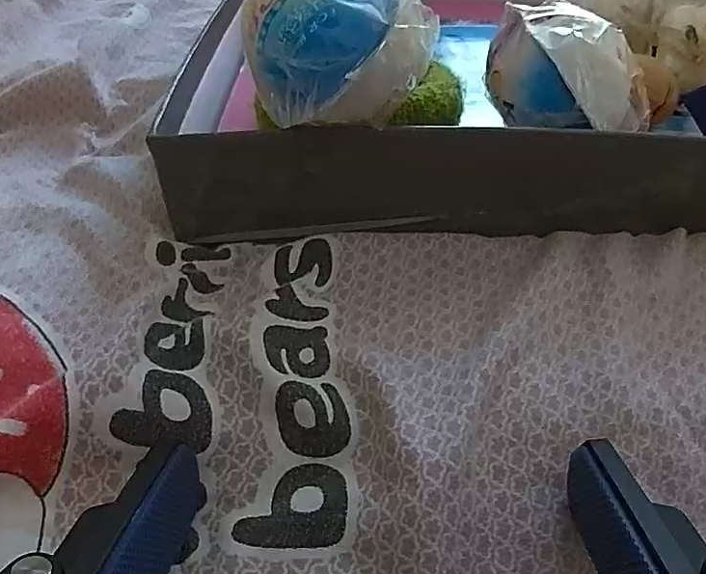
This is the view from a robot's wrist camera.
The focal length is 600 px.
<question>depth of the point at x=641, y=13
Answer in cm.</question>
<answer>20.4</answer>
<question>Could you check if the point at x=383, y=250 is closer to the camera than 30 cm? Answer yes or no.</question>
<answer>yes</answer>
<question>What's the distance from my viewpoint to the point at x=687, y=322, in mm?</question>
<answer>144</answer>
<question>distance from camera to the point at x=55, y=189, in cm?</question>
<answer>19.8</answer>
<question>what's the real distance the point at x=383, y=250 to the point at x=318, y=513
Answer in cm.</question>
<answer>8.0</answer>
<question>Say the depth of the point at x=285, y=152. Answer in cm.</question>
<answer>15.9</answer>
